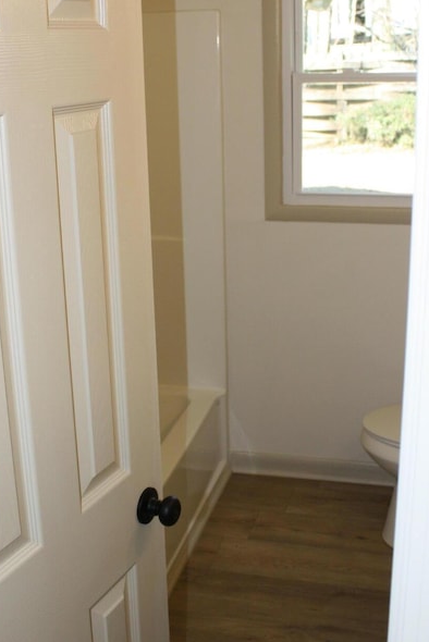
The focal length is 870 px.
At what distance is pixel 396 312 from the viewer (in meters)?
3.47

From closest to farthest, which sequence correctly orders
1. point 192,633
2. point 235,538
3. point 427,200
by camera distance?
point 427,200
point 192,633
point 235,538

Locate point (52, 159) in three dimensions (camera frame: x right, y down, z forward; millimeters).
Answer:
(-250, -250, 1330)

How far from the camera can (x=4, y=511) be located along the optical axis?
1.31 m

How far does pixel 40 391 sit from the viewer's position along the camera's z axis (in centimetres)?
136

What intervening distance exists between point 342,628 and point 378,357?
1.13 m

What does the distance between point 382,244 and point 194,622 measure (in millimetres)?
1574

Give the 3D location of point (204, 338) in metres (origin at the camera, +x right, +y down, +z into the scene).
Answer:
(-0.04, 0.08, 3.71)

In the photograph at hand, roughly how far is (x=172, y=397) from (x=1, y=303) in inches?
91.0

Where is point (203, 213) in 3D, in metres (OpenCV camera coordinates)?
(-0.05, -0.44, 3.56)

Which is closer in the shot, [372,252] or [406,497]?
[406,497]

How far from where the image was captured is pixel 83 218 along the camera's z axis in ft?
4.69

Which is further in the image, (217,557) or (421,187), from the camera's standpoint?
(217,557)

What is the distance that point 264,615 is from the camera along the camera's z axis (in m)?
2.92

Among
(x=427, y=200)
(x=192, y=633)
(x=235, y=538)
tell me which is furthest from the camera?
(x=235, y=538)

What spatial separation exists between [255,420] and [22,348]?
255 cm

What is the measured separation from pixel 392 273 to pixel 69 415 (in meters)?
2.21

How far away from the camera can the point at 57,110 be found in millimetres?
1333

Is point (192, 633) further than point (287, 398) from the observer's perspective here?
No

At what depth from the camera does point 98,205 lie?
58.1 inches

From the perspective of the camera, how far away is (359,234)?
3431 mm

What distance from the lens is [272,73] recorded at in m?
3.35

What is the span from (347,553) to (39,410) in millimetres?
2173
